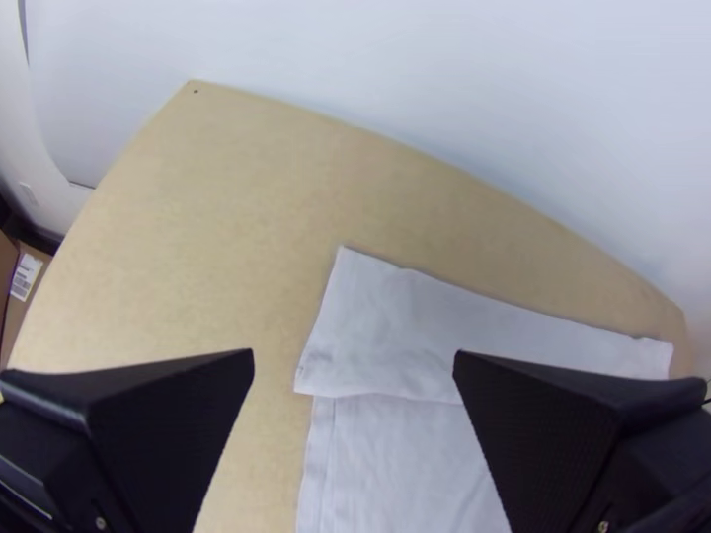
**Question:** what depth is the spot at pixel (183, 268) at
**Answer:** 26.8 cm

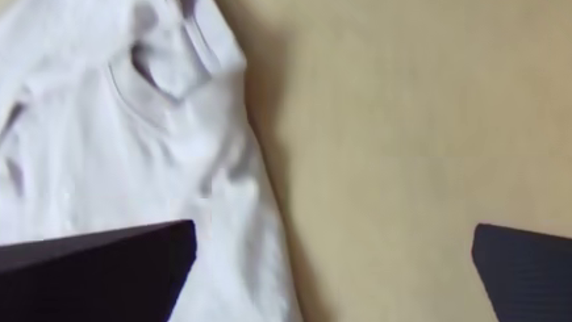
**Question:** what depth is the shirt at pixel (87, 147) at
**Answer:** 28.3 cm

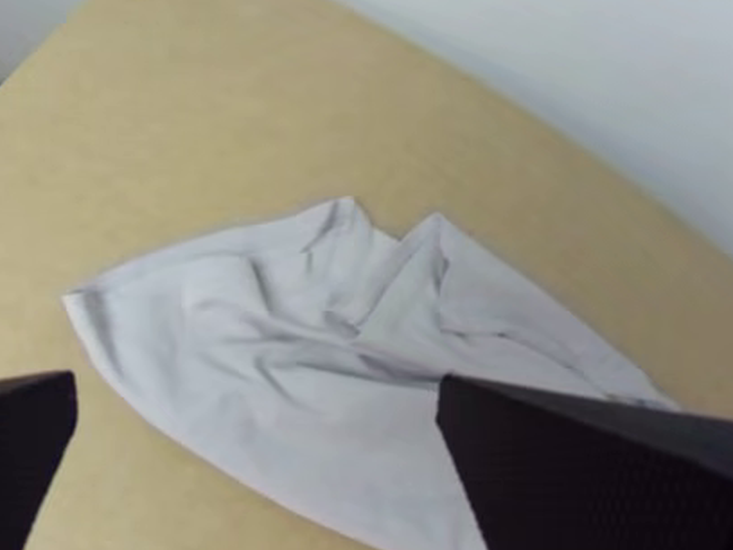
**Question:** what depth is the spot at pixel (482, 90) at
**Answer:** 57.0 cm

